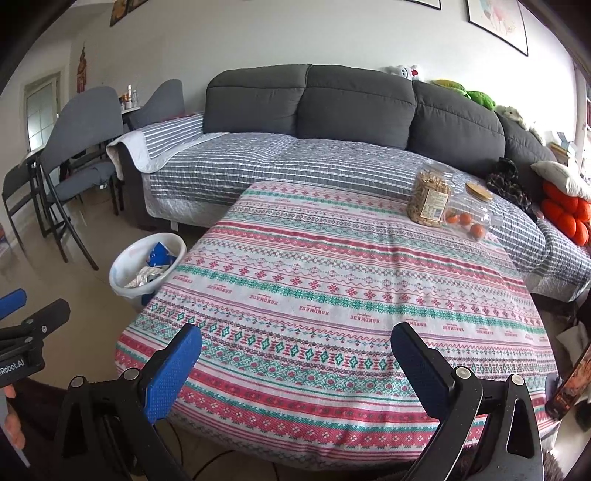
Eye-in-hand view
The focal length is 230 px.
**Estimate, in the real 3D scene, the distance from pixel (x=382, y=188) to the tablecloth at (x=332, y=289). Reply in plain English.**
I'd say 15.6 in.

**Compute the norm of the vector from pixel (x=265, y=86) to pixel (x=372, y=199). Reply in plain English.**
approx 35.2 in

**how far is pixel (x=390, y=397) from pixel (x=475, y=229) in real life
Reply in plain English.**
Close to 20.3 in.

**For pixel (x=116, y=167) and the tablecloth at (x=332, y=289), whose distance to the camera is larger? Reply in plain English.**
Pixel (x=116, y=167) sits farther back.

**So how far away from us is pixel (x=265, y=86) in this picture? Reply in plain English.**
Its depth is about 36.3 in.

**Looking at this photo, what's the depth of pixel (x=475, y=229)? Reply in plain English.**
Around 18.5 in.

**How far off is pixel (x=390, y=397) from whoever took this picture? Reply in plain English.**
Depth: 7.9 in.

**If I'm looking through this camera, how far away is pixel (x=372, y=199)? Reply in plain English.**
Roughly 22.4 in.

